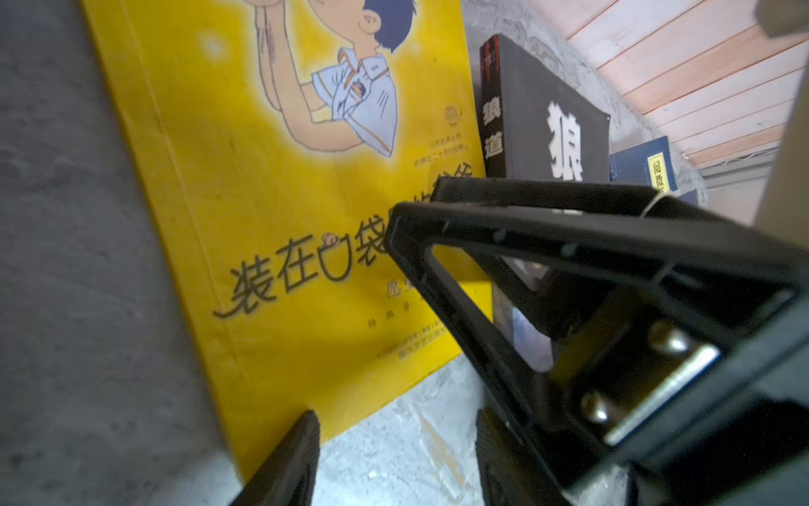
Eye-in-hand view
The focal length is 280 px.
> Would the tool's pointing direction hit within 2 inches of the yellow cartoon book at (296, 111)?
nope
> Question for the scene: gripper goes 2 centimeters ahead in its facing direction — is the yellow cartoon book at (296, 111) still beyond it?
yep
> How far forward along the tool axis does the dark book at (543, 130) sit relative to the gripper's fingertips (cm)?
12.7 centimeters
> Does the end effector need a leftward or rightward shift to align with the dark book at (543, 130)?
right
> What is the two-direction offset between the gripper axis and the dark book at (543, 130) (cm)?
right: 9.0 centimeters / up: 7.5 centimeters
